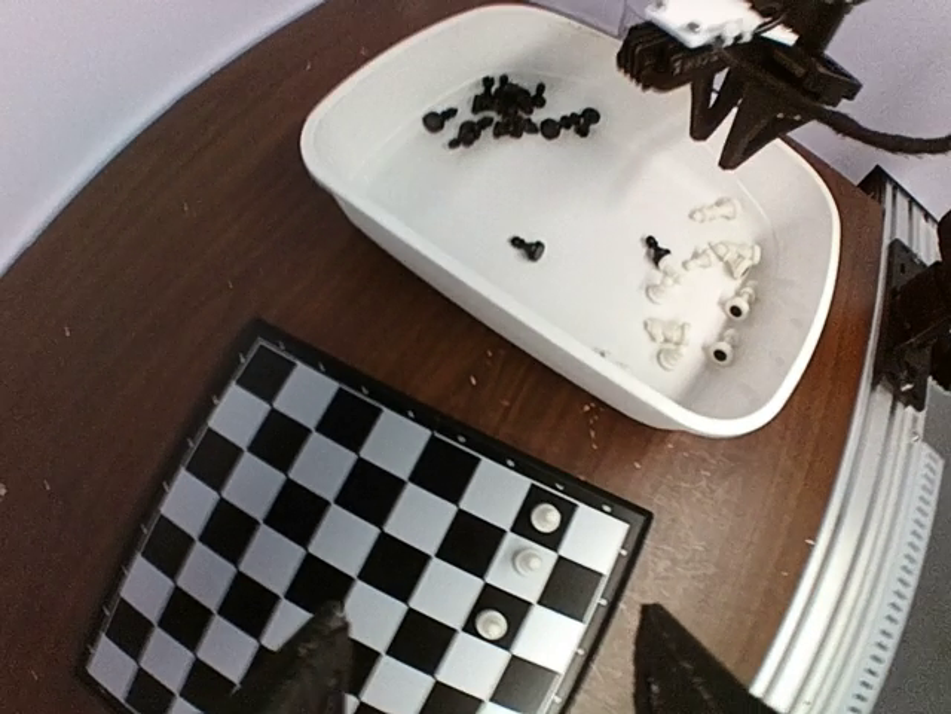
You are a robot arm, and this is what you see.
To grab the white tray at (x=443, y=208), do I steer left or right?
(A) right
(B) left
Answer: B
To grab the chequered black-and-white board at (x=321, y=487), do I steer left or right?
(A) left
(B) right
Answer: A
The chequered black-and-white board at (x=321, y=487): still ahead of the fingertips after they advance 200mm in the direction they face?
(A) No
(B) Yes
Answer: A
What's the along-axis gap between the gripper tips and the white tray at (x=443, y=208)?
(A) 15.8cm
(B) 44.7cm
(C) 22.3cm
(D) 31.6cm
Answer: D
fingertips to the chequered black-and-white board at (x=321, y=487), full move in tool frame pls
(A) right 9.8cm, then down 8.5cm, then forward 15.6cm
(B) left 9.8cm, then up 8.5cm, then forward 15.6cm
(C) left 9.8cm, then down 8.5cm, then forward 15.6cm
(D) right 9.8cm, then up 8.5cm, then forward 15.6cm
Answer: C
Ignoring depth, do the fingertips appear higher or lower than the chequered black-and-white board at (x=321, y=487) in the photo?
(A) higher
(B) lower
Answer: B
